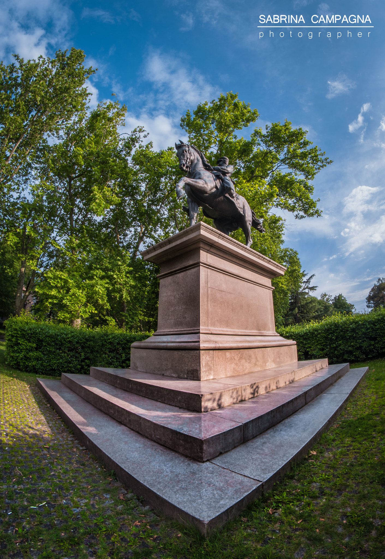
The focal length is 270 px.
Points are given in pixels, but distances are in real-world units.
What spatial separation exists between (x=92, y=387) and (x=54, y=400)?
970mm

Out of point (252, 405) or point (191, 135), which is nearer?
point (252, 405)

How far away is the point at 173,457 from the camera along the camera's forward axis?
2.75 meters

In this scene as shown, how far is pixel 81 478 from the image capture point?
110 inches

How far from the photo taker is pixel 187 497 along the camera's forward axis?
2123 mm

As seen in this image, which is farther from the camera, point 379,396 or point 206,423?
point 379,396

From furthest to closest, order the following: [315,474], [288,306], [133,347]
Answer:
[288,306] > [133,347] > [315,474]

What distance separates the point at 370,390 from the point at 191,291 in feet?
14.3

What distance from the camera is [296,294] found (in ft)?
138

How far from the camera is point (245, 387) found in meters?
4.02

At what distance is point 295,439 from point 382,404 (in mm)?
2423

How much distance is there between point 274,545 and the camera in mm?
1823

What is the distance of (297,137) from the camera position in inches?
788

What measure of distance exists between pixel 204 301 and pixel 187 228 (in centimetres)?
157

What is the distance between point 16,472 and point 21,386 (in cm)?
619

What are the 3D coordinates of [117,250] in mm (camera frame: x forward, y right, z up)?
(20922, -5811, 2200)

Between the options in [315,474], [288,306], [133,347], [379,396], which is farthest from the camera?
[288,306]

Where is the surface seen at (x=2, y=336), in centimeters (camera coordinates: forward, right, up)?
(3225, -2259, -673)

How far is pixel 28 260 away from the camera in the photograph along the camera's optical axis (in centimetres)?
1691

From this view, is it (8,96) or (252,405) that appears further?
(8,96)

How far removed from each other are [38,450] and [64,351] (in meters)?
8.68

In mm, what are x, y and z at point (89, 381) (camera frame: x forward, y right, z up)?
(6406, -2424, -2421)

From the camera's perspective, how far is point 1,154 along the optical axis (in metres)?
18.0
